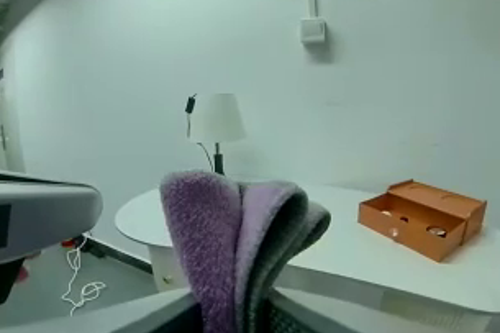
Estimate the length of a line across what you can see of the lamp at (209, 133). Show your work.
True span ≈ 20.2 cm
Edges: (189, 133), (245, 133)
Span in pixels = 245 - 189 = 56 px
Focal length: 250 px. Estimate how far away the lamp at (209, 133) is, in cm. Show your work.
Depth = focal length × true span / span in pixels = 250 × 20.2 / 56 = 90.2 cm
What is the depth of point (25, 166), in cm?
247.9
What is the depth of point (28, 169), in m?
2.439
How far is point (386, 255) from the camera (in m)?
0.465
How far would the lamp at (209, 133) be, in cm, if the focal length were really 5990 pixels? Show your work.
Depth = focal length × true span / span in pixels = 5990 × 20.2 / 56 = 2160.7 cm
